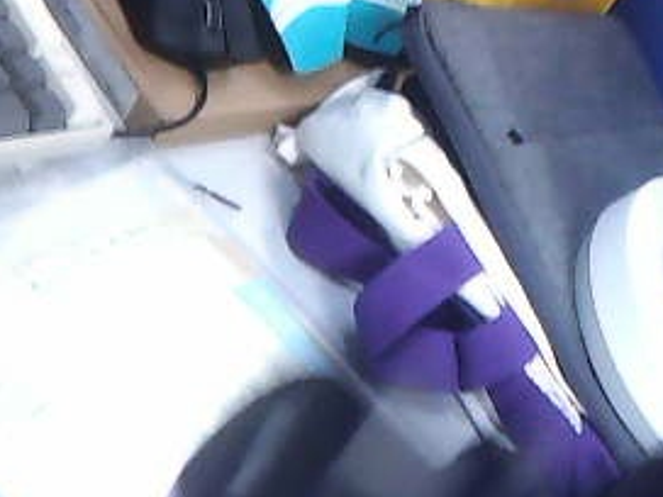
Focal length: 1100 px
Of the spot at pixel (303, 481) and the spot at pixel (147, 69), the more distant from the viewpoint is the spot at pixel (147, 69).
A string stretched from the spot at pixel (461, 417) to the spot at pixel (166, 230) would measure 19.2 cm.
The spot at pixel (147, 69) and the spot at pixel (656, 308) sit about 30.6 cm from each other.
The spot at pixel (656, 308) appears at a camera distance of 58.8 cm.
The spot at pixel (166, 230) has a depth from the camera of 57.4 cm.
